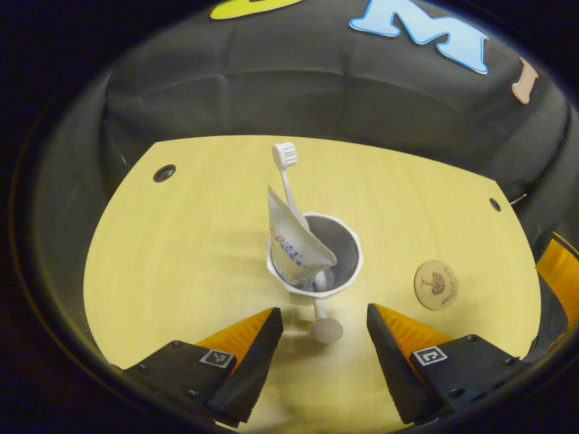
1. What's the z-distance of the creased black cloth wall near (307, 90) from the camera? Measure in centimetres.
Around 37.4 centimetres
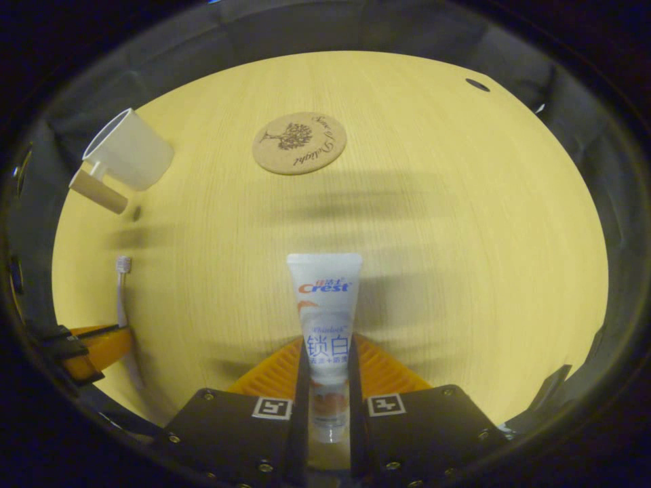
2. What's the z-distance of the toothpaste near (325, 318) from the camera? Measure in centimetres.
Around 12.3 centimetres
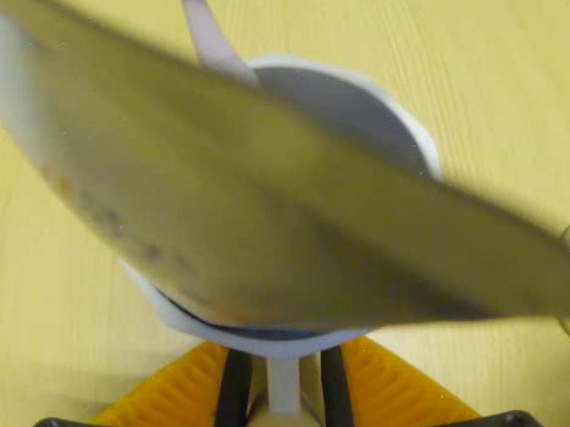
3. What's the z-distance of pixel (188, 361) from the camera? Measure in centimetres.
Around 11.1 centimetres
